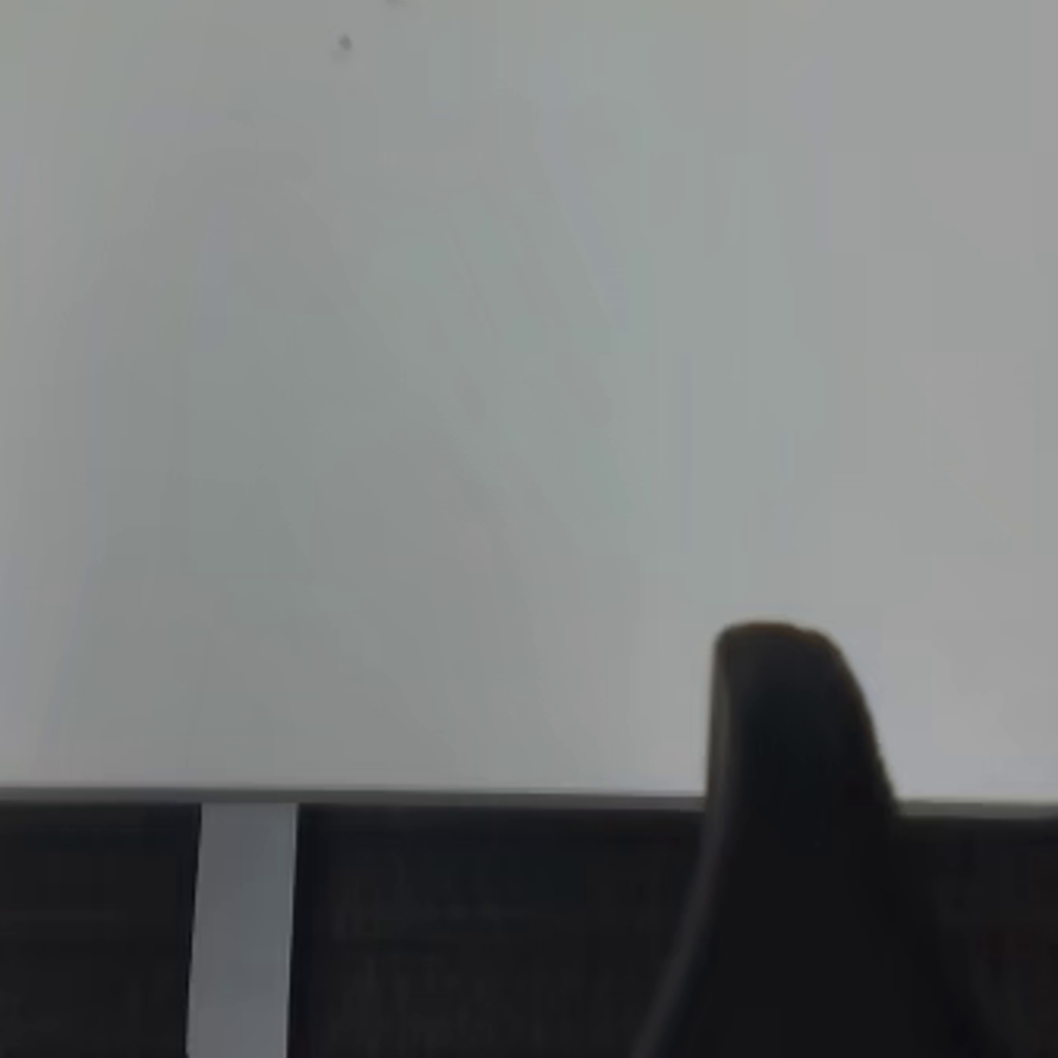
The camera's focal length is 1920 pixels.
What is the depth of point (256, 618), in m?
0.486
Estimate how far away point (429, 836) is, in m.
1.242
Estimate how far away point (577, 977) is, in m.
1.207
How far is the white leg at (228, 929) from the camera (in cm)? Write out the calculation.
Actual span ≈ 6.1 cm
Edge pixels: (193, 928), (291, 932)
Apparent span = √((291 - 193)² + (932 - 928)²) = 98 px
Distance = focal length · actual span / apparent span = 1920 · 6.1 / 98 = 119.5 cm
